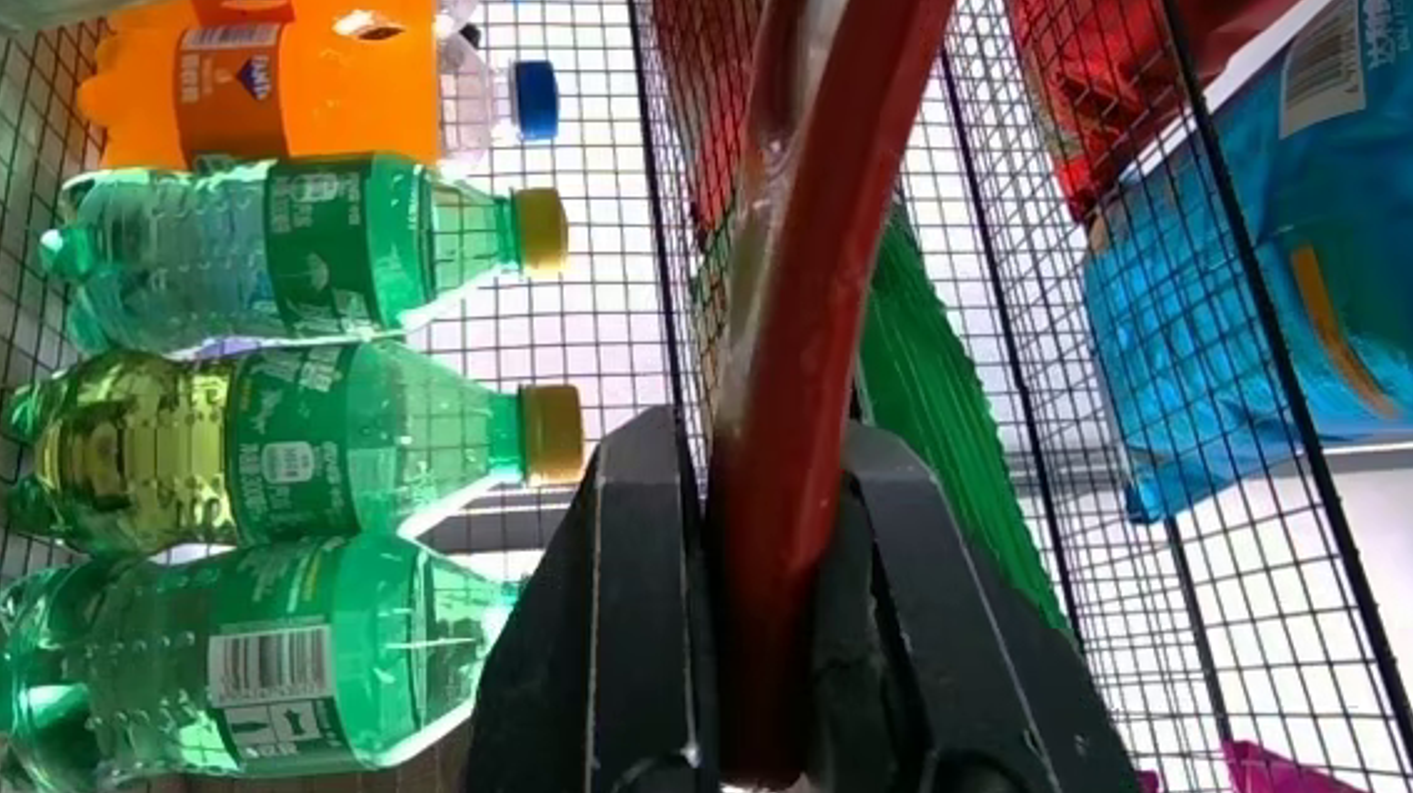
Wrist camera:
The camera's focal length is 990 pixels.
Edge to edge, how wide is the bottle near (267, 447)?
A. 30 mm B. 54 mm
B. 54 mm
